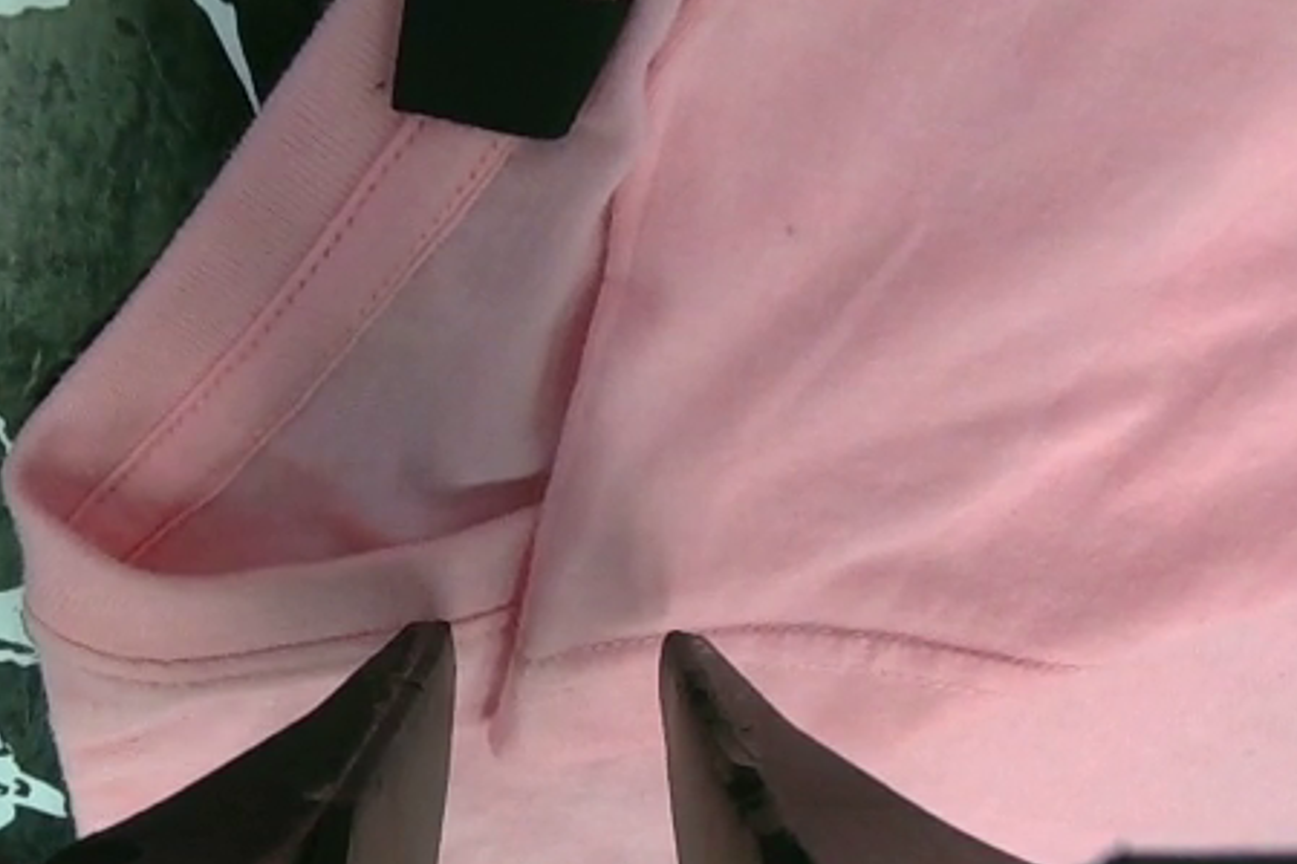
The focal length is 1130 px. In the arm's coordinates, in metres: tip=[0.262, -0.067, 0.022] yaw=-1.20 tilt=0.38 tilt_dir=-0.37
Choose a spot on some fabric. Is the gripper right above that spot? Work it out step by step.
Fabric: pixel (1029, 301)
Going straight down, the gripper lands at: (543, 627)
Offset right in the picture ~ 0.064 m
Offset up in the picture ~ 0.041 m
Picture right, in the arm's axes = (cos(yaw), sin(yaw)) = (cos(-1.20), sin(-1.20)) = (0.362, -0.932)
Picture up, in the arm's axes = (-sin(yaw), cos(yaw)) = (0.932, 0.362)
Move = offset right * picture right + offset up * picture up = 0.064 * (0.362, -0.932) + 0.041 * (0.932, 0.362) = (0.061, -0.045) m
Goal = tip + move = (0.262, -0.067) + (0.061, -0.045) = (0.323, -0.112) m
Length of the move = sqrt(0.061**2 + (-0.045)**2) = 0.076 m
Lined up (within 0.02 m)? 0.076 >= 0.02, so no
